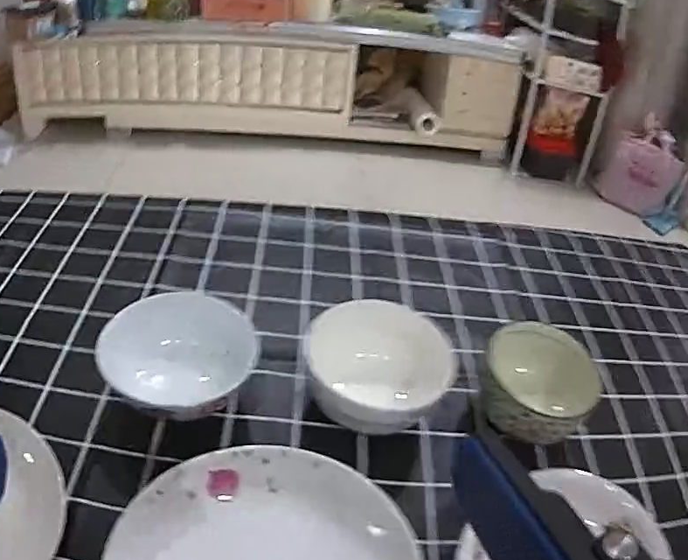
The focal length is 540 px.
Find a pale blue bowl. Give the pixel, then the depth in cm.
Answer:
(178, 352), 39.6 cm

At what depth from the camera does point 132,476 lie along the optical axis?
1.070ft

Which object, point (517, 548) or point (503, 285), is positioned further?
point (503, 285)

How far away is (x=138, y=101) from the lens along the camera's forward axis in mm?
1578

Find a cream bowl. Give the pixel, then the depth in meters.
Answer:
(379, 360), 0.426 meters

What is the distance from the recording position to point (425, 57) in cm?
183.5

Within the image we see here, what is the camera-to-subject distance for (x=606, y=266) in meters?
0.629

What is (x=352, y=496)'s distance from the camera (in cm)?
31.7

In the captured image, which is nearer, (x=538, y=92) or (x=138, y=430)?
(x=138, y=430)

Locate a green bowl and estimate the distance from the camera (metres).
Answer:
(541, 378), 0.437 metres

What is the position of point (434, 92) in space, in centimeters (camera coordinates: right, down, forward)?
(33.7, -64.8, 178.4)

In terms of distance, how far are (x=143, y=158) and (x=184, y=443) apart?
1.377 metres

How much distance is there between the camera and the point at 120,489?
0.316 metres

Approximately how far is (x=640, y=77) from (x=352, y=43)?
105.0 cm

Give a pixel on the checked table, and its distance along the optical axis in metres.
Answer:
(52, 277), 0.467 metres

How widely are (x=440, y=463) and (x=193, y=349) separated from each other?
209 millimetres

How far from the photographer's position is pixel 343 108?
1694 millimetres

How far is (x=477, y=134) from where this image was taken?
5.893ft

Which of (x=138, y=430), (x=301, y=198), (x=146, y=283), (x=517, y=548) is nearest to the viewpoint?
(x=517, y=548)

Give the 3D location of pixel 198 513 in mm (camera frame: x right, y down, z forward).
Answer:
(-86, 147, 303)

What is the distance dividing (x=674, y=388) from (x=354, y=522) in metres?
0.380

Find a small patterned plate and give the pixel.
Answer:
(576, 492)
